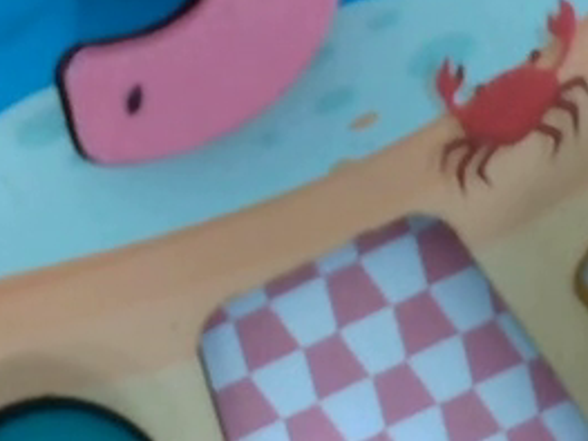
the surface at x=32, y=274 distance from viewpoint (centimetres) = 12
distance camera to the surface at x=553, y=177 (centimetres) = 13
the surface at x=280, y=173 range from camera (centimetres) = 12
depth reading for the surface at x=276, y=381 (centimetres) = 13
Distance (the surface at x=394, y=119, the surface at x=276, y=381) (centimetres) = 3
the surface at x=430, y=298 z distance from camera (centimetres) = 13
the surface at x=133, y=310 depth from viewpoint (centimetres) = 12
